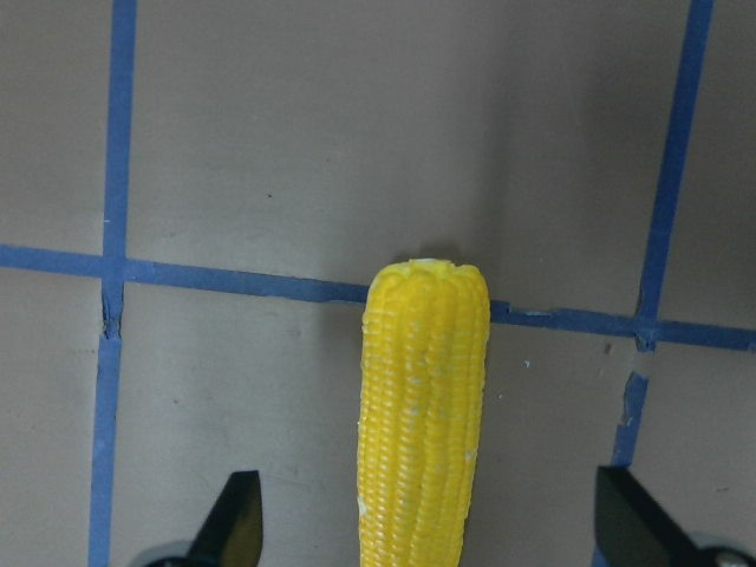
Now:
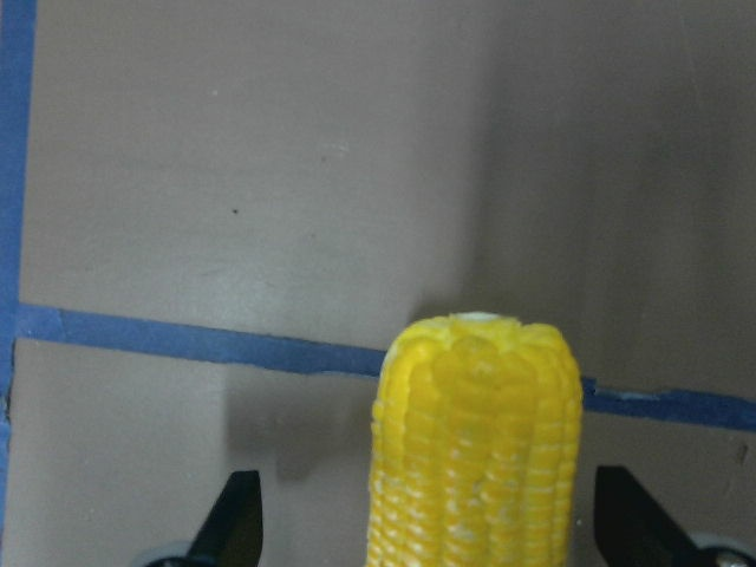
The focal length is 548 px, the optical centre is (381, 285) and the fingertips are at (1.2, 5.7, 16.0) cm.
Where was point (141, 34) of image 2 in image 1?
[204, 79]
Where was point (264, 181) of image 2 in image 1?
[288, 175]
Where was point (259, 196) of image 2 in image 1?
[285, 186]
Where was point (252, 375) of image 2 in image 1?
[283, 303]
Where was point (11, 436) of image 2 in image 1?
[121, 347]
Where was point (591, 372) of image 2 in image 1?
[507, 298]
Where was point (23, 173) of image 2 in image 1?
[127, 173]
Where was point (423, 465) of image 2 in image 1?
[392, 344]
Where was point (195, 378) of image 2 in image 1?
[245, 306]
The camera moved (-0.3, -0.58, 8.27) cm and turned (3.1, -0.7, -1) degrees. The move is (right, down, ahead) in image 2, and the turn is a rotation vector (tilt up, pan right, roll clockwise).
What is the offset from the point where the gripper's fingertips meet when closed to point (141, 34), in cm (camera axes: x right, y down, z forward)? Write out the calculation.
In image 1: (204, 79)
Lens distortion: small
Corrected for the turn = (204, 79) rotated by (-3.1, 0.7, 1) degrees = (218, 110)
Shift in x = 218 - 141 = 77 px
Pixels from centre = 218 - 381 = -163 px
Depth = (focal length × move right - pixels from centre × move ahead) / shift = (548 × (-0.3) - (-163) × 8.27) / 77 = (-164.4 - (-1348.01)) / 77 = 1183.61 / 77 = 15.4 cm
Right of the camera = (x - centre x) × depth / focal length = (141 - 381) × 15.4 / 548 = -6.7 cm
Down from the camera = (y - centre y) × depth / focal length = (34 - 285) × 15.4 / 548 = -7.1 cm
Offset = (right, down, depth) - fingertips = (-6.7, -7.1, 15.4) - (1.2, 5.7, 16.0) = (-7.9, -12.8, -0.6) cm
Would the fingertips close on that exact spot? no
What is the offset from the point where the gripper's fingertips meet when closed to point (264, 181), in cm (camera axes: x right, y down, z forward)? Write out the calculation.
In image 1: (288, 175)
Lens distortion: small
Corrected for the turn = (288, 175) rotated by (-3.1, 0.7, 1) degrees = (297, 204)
Shift in x = 297 - 264 = 33 px
Pixels from centre = 297 - 381 = -84 px
Depth = (focal length × move right - pixels from centre × move ahead) / shift = (548 × (-0.3) - (-84) × 8.27) / 33 = (-164.4 - (-694.68)) / 33 = 530.28 / 33 = 16.1 cm
Right of the camera = (x - centre x) × depth / focal length = (264 - 381) × 16.1 / 548 = -3.4 cm
Down from the camera = (y - centre y) × depth / focal length = (181 - 285) × 16.1 / 548 = -3.1 cm
Offset = (right, down, depth) - fingertips = (-3.4, -3.1, 16.1) - (1.2, 5.7, 16.0) = (-4.6, -8.8, 0.1) cm
Would the fingertips close on that exact spot? no
